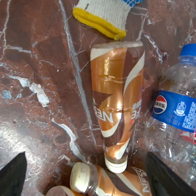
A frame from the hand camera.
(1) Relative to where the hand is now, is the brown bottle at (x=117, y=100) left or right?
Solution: Looks like right.
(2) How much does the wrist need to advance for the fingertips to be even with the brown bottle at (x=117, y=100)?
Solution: Estimated 4.9 centimetres.
